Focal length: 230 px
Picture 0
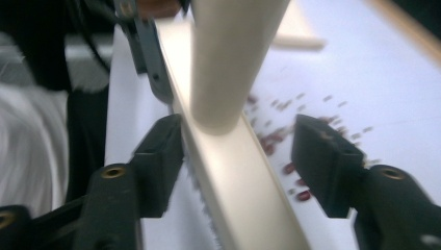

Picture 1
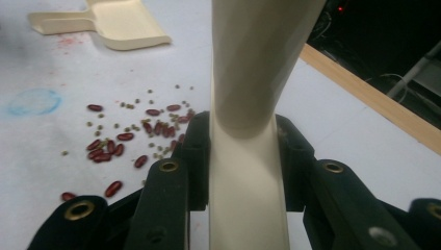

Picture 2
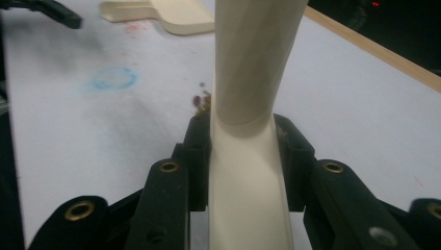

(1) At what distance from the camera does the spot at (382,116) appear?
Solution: Roughly 28.2 cm.
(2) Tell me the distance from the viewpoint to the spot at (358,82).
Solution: Roughly 32.3 cm.
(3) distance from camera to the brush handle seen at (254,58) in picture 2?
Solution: Roughly 7.1 cm.
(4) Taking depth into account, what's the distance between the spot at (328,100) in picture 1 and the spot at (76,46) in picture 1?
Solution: Roughly 38.1 cm.
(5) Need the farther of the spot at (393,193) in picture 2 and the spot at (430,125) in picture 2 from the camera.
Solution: The spot at (430,125) in picture 2.
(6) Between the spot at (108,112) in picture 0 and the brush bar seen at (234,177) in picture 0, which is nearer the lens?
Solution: The brush bar seen at (234,177) in picture 0.
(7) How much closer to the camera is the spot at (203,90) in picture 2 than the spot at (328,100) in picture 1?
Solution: 6.2 cm.
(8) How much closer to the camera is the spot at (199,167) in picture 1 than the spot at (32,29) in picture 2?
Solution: 24.8 cm.
